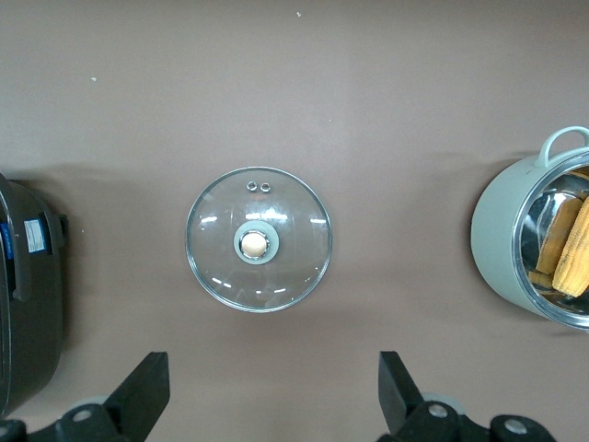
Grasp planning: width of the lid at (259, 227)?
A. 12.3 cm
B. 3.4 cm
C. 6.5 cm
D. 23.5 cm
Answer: D
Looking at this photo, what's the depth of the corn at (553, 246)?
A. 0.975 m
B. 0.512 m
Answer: B
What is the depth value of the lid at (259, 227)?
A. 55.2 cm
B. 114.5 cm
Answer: A
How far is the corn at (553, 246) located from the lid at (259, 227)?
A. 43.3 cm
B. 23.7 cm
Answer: A
